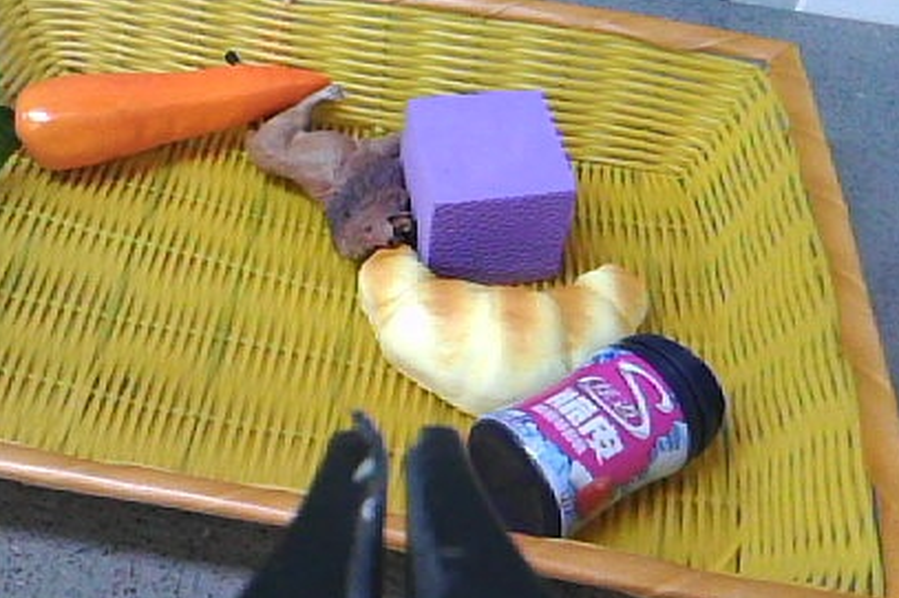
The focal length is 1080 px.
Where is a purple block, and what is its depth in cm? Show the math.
Location: (493, 186)
Opposite edges: (410, 194), (573, 180)
Size in the image = √((573 − 410)² + (194 − 180)²) = 164 px
True size ≈ 6.6 cm
Depth = focal length × true size / size in the image = 1080 × 6.6 / 164 = 43.5 cm
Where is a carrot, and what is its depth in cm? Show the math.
Location: (76, 120)
Opposite edges: (16, 127), (304, 98)
Size in the image = √((304 − 16)² + (127 − 98)²) = 289 px
True size ≈ 12.7 cm
Depth = focal length × true size / size in the image = 1080 × 12.7 / 289 = 47.5 cm
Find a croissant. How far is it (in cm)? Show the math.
Location: (482, 345)
Opposite edges: (372, 325), (605, 345)
Size in the image = √((605 − 372)² + (345 − 325)²) = 234 px
True size ≈ 8.9 cm
Depth = focal length × true size / size in the image = 1080 × 8.9 / 234 = 41.1 cm
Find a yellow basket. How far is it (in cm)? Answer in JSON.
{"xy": [140, 329], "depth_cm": 43.4}
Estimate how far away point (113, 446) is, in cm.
39.2
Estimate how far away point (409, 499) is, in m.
0.096
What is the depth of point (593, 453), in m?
0.353
